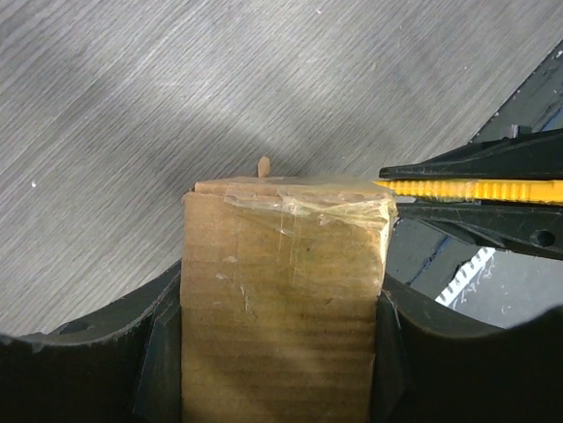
Compute the norm of the vector from the spot at x=461, y=254 to the spot at x=313, y=248. Measure in inches. Reply in plain English.
Estimated: 12.9 inches.
Straight-line distance, the spot at x=453, y=200 to the spot at x=369, y=376? Measure in inches. Reply in plain English.
They're about 5.5 inches apart.
Relative to the spot at x=313, y=248, how far back does the spot at x=453, y=200 sit? Measure in inches. Reply in plain English.
Roughly 4.4 inches.
dist the spot at x=490, y=411 to the spot at x=46, y=74? Measure in inches. Reply in plain English.
9.3 inches
which is nearer, the spot at x=46, y=74 or the spot at x=490, y=411
Reply in plain English.
The spot at x=490, y=411.
Give me the depth of the spot at x=461, y=254. Measure in inches. Reply in plain English.
Around 14.7 inches.
